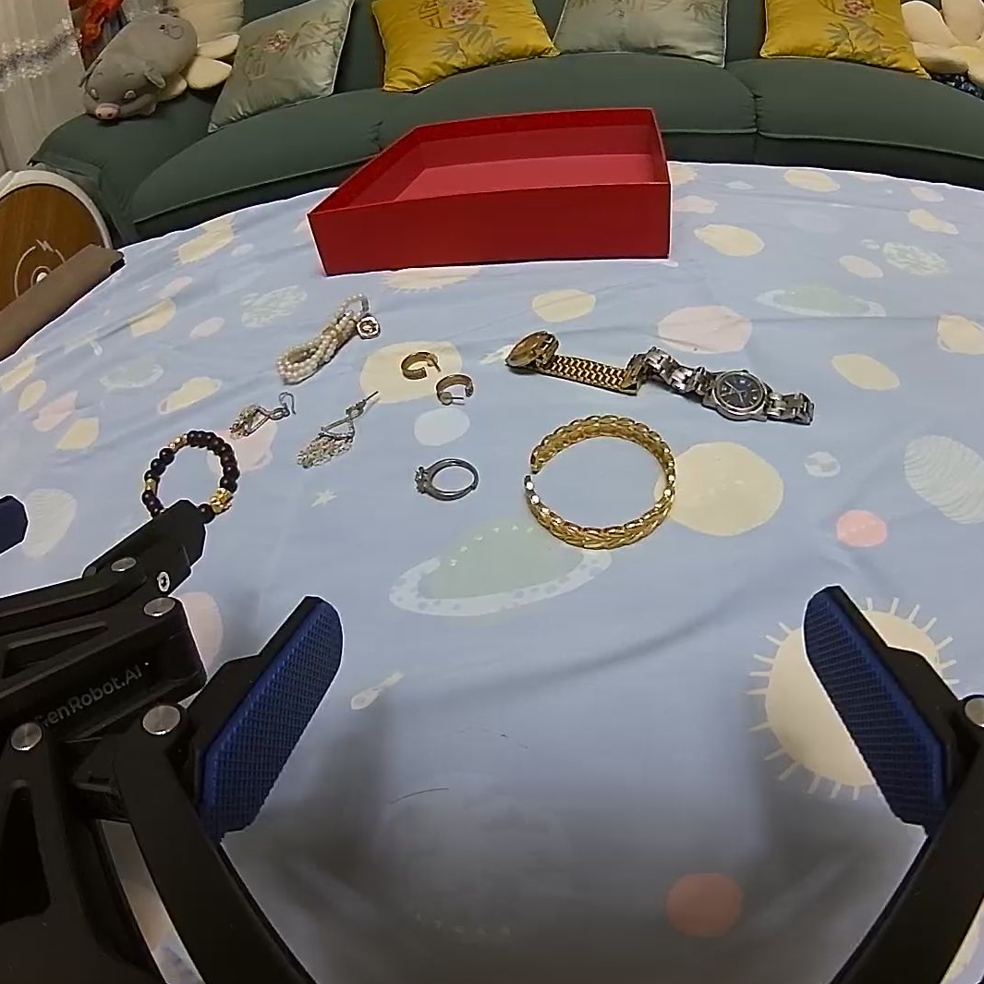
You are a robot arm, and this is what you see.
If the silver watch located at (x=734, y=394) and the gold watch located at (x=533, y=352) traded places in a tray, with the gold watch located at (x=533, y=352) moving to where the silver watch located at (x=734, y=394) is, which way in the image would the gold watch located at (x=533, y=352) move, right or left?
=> right
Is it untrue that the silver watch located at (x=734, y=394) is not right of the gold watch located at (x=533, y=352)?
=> yes
